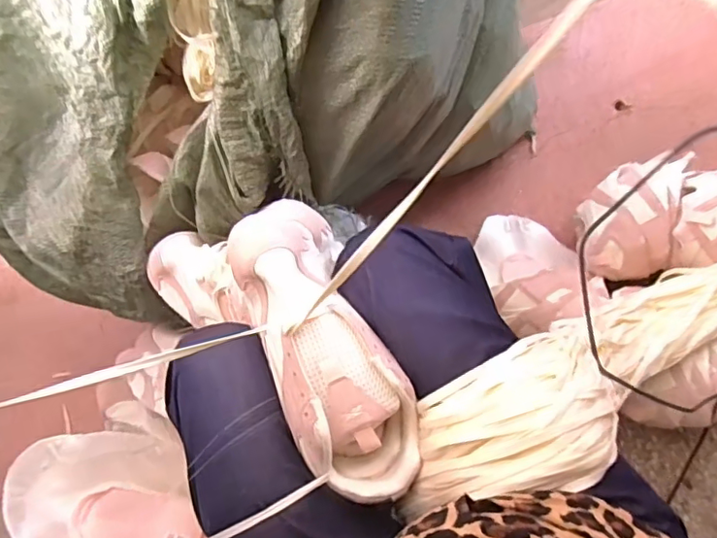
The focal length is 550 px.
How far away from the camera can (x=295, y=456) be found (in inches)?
17.81

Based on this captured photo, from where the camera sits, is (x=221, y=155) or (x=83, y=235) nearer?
(x=221, y=155)

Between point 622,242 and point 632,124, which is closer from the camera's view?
point 622,242

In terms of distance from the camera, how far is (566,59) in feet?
3.422

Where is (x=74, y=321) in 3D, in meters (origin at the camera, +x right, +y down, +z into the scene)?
(-0.533, 0.099, 1.036)

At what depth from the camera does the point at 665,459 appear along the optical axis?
855mm

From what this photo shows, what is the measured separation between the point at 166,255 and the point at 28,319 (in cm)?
54.8

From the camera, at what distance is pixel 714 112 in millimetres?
1011

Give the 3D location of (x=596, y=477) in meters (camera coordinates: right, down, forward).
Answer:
(0.182, 0.160, 0.418)

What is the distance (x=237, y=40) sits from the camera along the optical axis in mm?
526

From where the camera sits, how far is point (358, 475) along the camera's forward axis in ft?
1.554

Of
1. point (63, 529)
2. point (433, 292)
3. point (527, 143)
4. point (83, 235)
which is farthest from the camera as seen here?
point (527, 143)

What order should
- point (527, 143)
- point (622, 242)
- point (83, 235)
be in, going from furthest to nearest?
point (527, 143), point (622, 242), point (83, 235)

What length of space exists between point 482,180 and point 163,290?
0.583 m

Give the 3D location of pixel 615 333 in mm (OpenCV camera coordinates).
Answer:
(317, 80, 670)

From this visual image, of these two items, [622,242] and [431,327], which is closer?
[431,327]

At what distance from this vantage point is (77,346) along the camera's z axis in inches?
39.45

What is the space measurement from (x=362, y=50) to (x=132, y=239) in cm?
34.9

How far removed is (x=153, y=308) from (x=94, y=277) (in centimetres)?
8.2

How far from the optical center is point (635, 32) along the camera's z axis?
1.055 meters

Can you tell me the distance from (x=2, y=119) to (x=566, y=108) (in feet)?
2.979

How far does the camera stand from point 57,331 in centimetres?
102.0

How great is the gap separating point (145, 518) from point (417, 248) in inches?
15.76
